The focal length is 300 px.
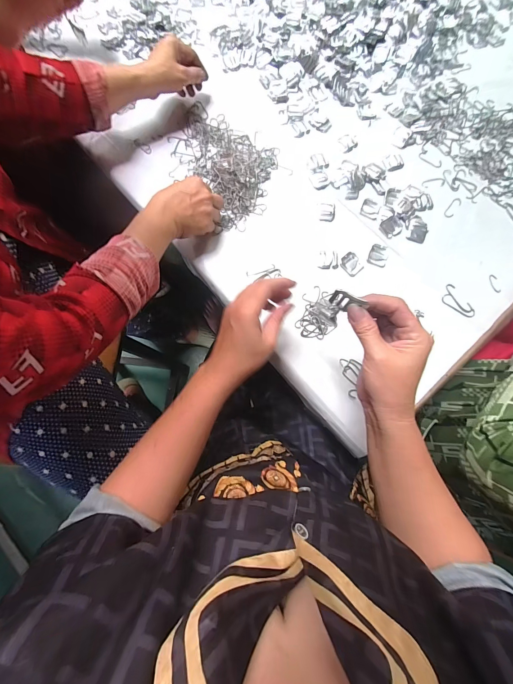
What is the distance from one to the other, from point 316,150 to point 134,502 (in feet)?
1.946

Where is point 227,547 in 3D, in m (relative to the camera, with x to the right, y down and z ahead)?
(-0.024, 0.169, 0.244)

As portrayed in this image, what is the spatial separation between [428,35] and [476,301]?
0.558 meters

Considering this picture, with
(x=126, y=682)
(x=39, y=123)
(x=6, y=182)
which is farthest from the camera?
(x=39, y=123)

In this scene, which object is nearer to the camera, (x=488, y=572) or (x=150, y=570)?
(x=150, y=570)

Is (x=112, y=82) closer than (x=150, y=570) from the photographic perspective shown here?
No

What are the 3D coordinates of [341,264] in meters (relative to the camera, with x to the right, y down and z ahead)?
(0.135, -0.122, 0.468)

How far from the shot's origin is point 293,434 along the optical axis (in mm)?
500

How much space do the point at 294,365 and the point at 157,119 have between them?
50.5 cm

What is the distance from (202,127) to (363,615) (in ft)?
2.223

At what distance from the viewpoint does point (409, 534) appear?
28.3cm

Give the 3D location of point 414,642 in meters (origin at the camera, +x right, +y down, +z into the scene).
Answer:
(0.089, 0.171, 0.168)

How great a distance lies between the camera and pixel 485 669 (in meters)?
0.159

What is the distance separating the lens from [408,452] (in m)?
0.277

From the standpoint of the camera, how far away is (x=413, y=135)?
536mm

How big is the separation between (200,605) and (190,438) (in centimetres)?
15.1

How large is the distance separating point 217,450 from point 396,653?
0.314m

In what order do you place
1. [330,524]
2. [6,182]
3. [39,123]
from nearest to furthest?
1. [330,524]
2. [6,182]
3. [39,123]

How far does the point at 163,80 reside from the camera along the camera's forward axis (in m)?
0.462

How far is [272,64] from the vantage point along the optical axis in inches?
22.23

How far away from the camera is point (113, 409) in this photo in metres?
0.502

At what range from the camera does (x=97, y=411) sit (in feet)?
1.583

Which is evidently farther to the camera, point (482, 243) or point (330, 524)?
point (482, 243)
